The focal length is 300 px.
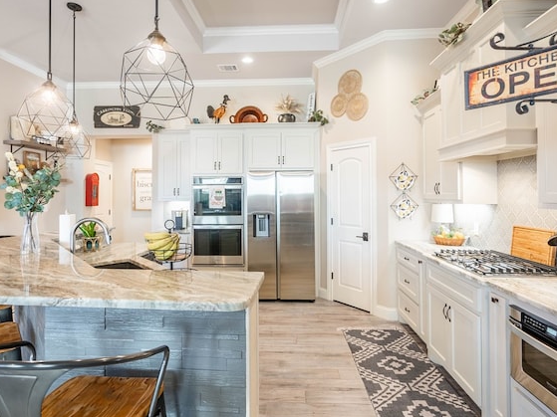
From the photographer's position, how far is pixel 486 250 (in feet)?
8.48

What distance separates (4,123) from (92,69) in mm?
1327

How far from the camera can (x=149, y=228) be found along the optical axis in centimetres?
650

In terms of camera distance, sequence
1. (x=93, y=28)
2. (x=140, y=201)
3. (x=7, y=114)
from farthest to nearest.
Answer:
(x=140, y=201)
(x=7, y=114)
(x=93, y=28)

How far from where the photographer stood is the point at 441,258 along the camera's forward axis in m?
2.31

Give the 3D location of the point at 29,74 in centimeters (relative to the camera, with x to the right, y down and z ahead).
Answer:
(-353, -191, 442)

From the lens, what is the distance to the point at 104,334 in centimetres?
134

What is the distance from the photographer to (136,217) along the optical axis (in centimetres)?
644

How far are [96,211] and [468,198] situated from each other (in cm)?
592

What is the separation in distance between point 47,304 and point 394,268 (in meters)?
3.18

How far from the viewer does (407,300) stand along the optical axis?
3.05 metres

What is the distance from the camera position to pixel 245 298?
109 centimetres

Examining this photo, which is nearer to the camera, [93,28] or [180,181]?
[93,28]

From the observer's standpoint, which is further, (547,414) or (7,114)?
(7,114)

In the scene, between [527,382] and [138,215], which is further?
[138,215]

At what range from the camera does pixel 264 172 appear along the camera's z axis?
413 centimetres

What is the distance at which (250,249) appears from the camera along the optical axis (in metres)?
4.13

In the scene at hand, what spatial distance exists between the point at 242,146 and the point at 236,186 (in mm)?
580

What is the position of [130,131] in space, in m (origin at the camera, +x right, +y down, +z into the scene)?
(-2.41, -1.26, 5.01)

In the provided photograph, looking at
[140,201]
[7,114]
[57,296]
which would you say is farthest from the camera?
[140,201]

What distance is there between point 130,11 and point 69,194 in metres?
3.37

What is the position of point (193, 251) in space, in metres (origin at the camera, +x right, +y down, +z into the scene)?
(-1.17, 0.59, 4.22)

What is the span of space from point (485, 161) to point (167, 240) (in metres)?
2.66
